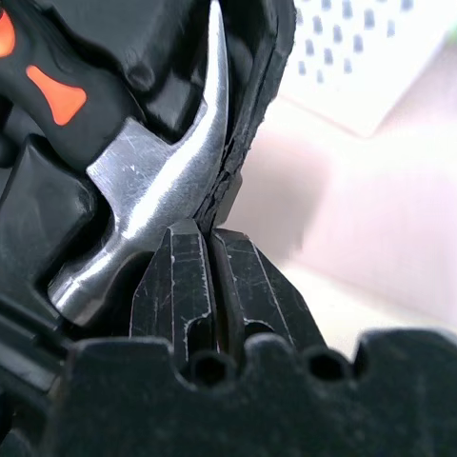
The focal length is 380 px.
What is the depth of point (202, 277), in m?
0.076
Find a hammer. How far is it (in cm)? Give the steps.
Pixel: (154, 181)
Edge pixels: (114, 139), (200, 203)
Apparent span = sqrt((200 - 114)^2 + (203 - 139)^2) = 107 px
Real span ≈ 3.5 cm
Depth = focal length * real span / apparent span = 380 * 3.5 / 107 = 12.4 cm
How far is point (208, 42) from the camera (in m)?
0.119
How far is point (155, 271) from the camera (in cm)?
8.3
